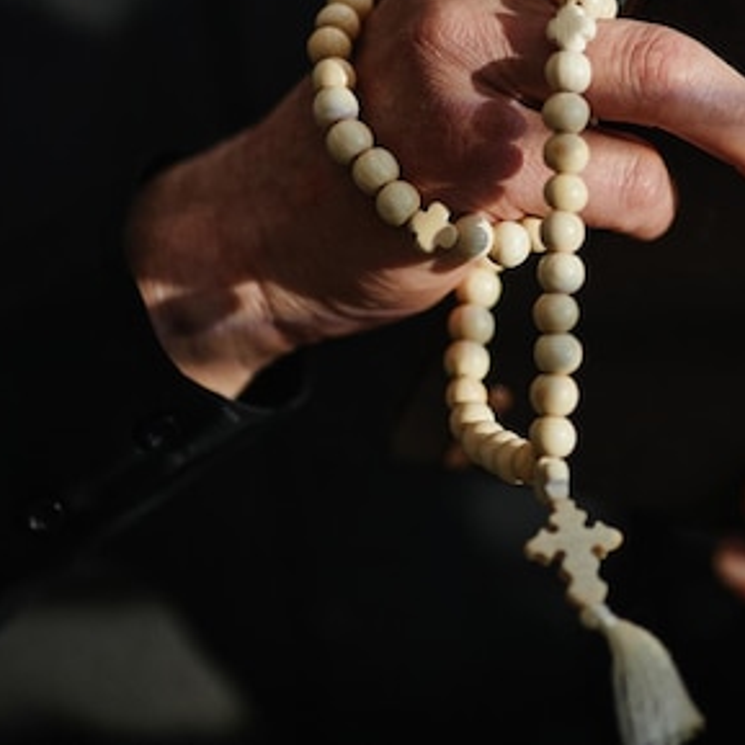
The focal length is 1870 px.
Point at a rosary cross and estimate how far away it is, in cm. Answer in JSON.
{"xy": [576, 550], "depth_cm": 43.4}
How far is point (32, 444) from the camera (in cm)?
56.8
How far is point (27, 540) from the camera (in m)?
0.571
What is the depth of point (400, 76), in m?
0.463
